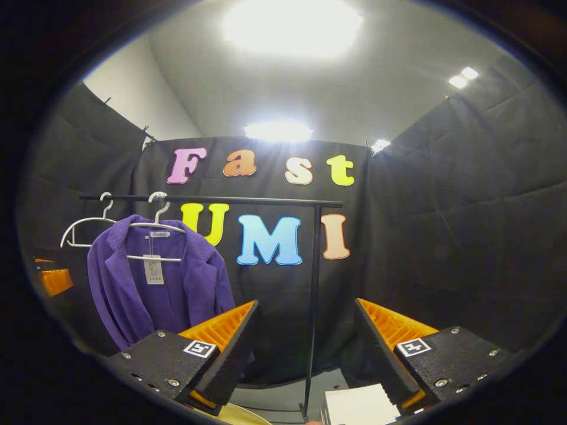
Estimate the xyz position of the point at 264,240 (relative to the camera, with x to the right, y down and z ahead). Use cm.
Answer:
(-11.0, 17.8, 105.3)

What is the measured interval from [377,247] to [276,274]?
0.619 m

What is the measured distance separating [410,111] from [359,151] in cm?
208.4

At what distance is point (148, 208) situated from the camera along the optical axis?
1101 mm

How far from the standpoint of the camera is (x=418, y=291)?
2.040 ft

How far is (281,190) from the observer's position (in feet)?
3.895

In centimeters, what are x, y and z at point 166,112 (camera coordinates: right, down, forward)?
(-161.6, -148.9, 181.6)

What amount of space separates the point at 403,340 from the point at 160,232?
53.7 cm

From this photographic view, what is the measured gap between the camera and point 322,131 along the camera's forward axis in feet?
9.771

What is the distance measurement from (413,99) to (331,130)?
156.9cm

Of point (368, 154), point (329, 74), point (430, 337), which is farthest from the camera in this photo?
point (329, 74)

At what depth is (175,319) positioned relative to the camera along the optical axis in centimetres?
39.9

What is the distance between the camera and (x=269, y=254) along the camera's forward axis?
102.9 centimetres

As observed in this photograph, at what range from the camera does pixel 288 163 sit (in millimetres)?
1257

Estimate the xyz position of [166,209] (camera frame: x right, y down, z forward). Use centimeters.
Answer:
(-31.9, -1.2, 44.5)

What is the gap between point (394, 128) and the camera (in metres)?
2.620

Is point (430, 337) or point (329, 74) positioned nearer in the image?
point (430, 337)

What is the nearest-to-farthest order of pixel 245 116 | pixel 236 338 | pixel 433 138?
pixel 236 338
pixel 433 138
pixel 245 116

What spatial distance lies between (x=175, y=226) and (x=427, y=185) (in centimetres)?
101.1

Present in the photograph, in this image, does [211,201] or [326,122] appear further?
[326,122]

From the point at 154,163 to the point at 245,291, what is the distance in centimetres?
128.5

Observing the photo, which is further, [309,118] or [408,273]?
[309,118]

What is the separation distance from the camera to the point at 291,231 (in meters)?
1.078
